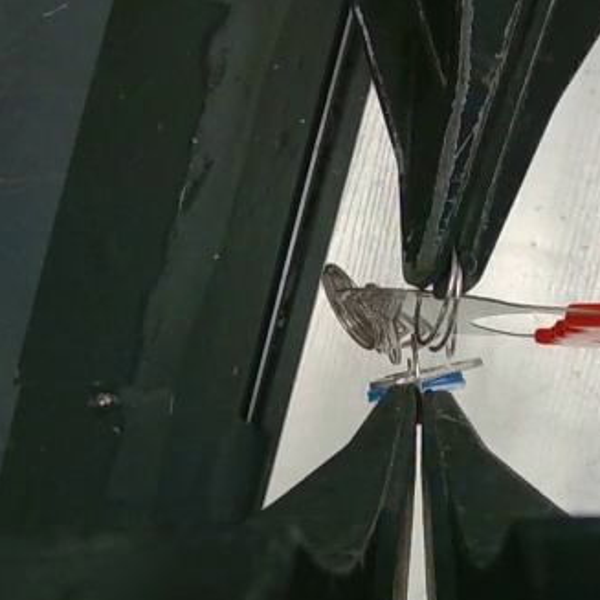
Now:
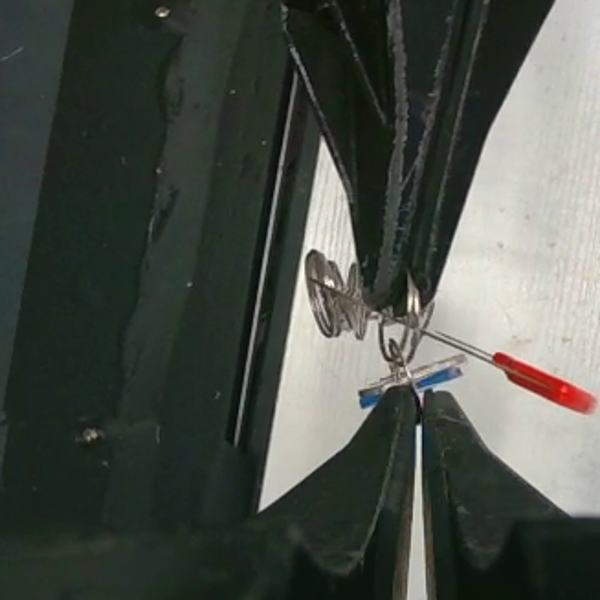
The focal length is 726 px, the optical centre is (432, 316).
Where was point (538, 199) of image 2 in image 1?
[575, 200]
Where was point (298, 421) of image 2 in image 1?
[314, 403]
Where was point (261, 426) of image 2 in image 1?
[276, 405]
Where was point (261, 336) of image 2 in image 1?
[284, 315]
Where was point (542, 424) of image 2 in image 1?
[560, 426]
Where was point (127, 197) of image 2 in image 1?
[160, 163]
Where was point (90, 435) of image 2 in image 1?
[104, 400]
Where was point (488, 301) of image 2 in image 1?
[516, 299]
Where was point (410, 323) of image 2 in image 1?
moved
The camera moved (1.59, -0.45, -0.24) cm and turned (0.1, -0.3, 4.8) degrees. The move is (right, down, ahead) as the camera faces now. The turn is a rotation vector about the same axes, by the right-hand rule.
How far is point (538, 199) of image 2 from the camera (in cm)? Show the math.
In image 1: (575, 200)
Lens distortion: small
Corrected for the turn = (575, 200) rotated by (-0.1, 0.3, -4.8) degrees = (569, 189)
Shift in x = 569 - 538 = 31 px
Pixels from centre = 569 - 432 = 137 px
Depth = (focal length * move right - pixels from centre * move ahead) / shift = (726 * 1.59 - 137 * (-0.24)) / 31 = (1154.34 - (-32.88)) / 31 = 1187.22 / 31 = 38.3 cm
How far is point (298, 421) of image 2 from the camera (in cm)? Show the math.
In image 1: (314, 403)
Lens distortion: small
Corrected for the turn = (314, 403) rotated by (-0.1, 0.3, -4.8) degrees = (326, 414)
Shift in x = 326 - 298 = 28 px
Pixels from centre = 326 - 432 = -106 px
Depth = (focal length * move right - pixels from centre * move ahead) / shift = (726 * 1.59 - (-106) * (-0.24)) / 28 = (1154.34 - 25.44) / 28 = 1128.9 / 28 = 40.3 cm
